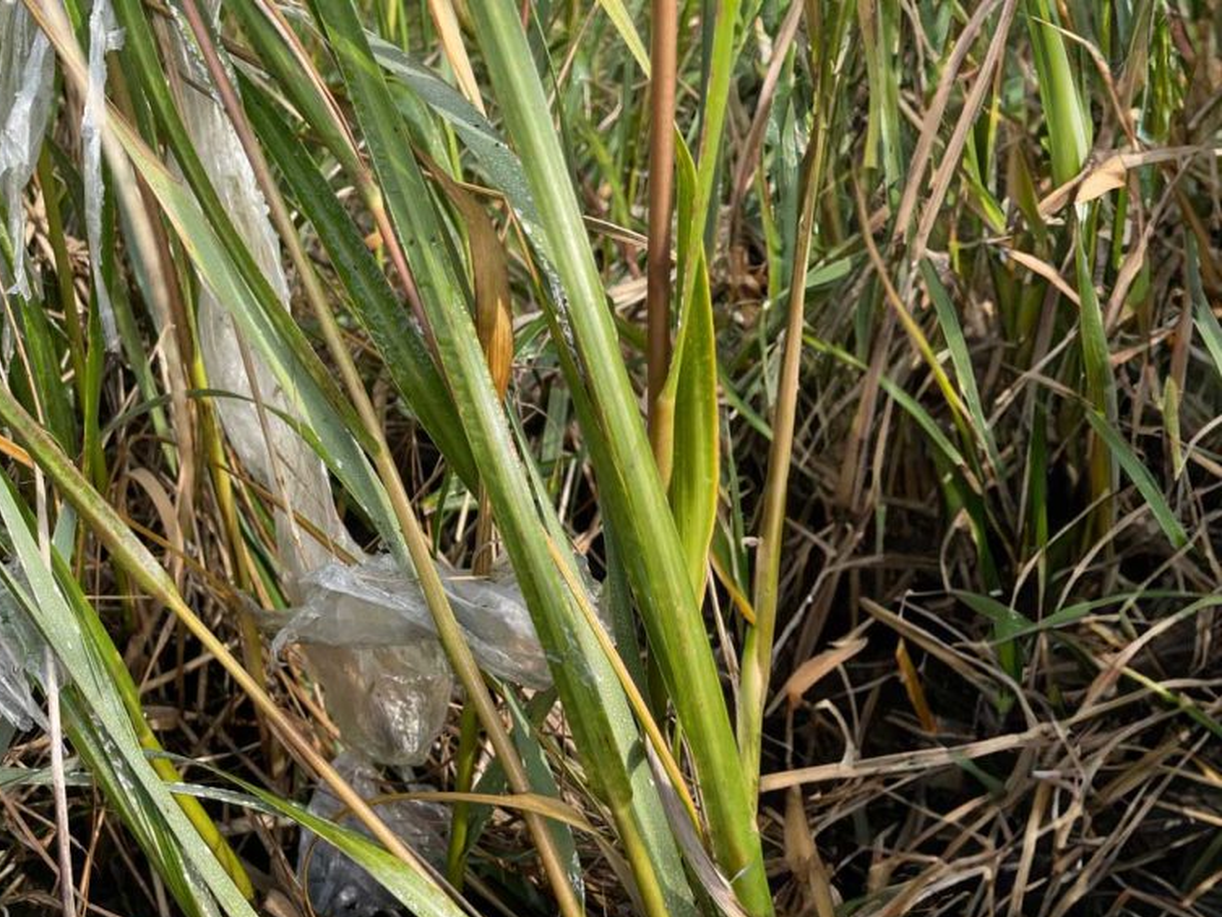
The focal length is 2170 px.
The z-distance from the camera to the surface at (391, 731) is 669 millimeters.
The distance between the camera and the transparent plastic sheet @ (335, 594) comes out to 627 millimeters.
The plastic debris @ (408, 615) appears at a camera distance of 615 millimeters.
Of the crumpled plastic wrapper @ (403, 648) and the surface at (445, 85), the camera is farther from the crumpled plastic wrapper @ (403, 648).
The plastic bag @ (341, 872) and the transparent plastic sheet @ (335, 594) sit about 121 millimeters from each other.
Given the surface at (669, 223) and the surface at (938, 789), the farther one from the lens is the surface at (938, 789).
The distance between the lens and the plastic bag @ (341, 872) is 703 millimeters.
